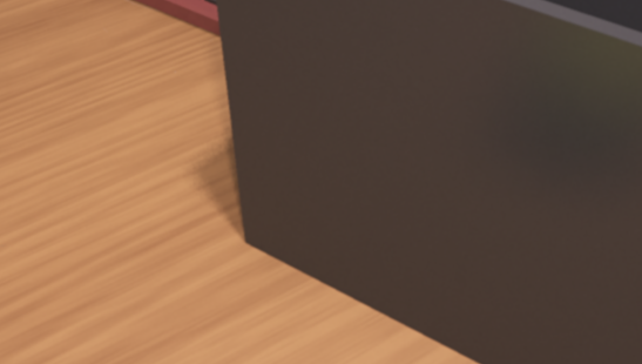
Query: What's the depth of the surface at [360, 36] in this frame?
Result: ~31.3 cm
Query: What's the depth of the surface at [386, 33] in this frame?
Result: ~30.5 cm
Query: What's the depth of the surface at [18, 54] in this frame?
Result: ~54.5 cm
